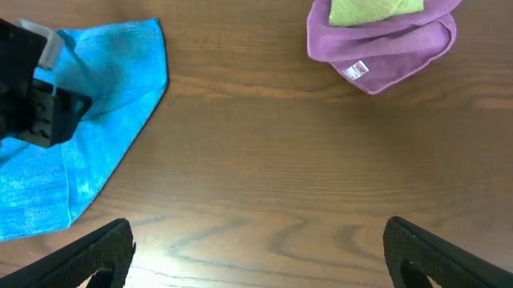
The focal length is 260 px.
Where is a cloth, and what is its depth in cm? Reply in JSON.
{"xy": [396, 44], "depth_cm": 37.5}
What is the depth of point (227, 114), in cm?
39.3
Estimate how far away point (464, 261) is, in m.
0.06
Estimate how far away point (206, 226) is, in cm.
36.2
